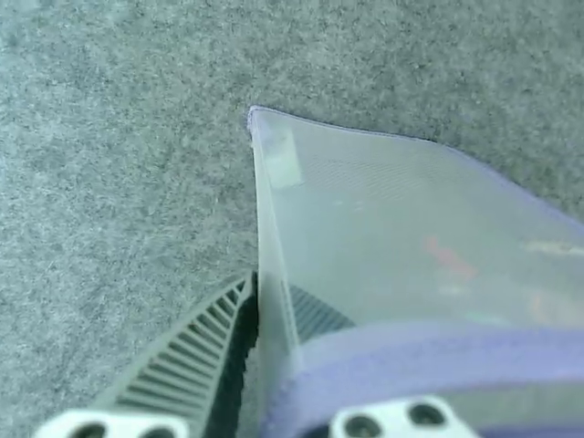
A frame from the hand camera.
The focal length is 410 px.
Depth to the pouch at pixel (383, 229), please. 0.228 m
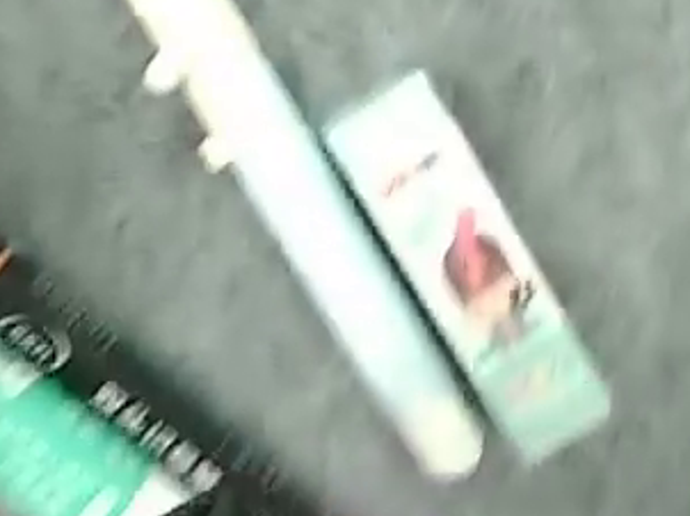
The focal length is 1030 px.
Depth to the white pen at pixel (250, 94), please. 0.150 m
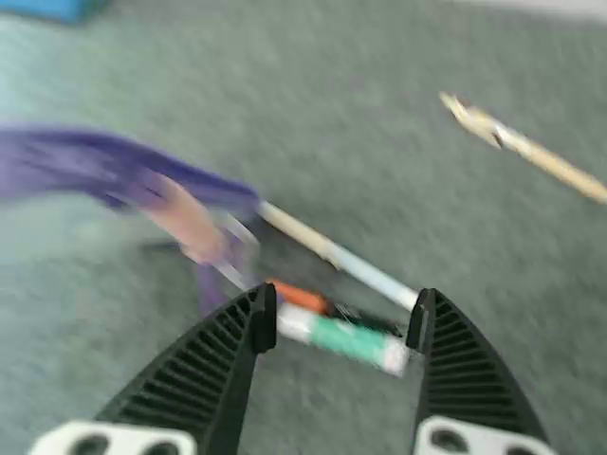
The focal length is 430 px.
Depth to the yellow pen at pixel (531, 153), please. 0.317 m
